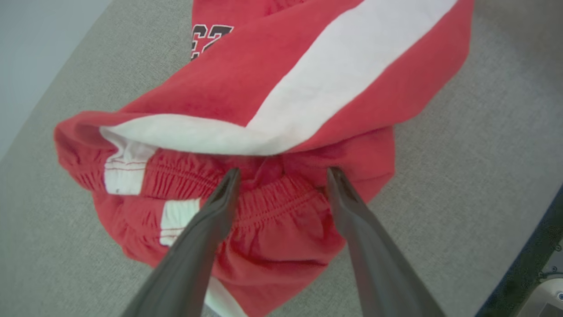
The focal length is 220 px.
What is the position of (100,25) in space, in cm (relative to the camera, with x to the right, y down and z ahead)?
(-20.9, -16.4, 23.0)

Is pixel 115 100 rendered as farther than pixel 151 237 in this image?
Yes

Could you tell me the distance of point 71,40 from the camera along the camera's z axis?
0.806ft

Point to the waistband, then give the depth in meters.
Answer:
(264, 207), 0.109 meters

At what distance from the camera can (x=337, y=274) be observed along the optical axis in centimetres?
13.6

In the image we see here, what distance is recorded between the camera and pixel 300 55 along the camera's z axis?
11.3cm

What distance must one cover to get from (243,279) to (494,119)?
0.603 feet

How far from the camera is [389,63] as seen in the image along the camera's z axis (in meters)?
0.10

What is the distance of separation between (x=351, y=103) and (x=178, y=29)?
0.18m

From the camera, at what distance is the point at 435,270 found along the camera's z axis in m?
0.13

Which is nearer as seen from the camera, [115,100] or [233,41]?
[233,41]

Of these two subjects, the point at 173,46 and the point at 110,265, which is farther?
the point at 173,46

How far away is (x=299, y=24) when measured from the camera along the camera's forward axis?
11.7 centimetres

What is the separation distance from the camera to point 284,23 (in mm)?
119

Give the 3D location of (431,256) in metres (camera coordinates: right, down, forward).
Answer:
(0.095, 0.056, 0.131)

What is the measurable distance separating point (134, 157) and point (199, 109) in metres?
0.04

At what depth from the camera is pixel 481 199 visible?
13.1cm

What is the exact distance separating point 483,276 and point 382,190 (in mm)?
82
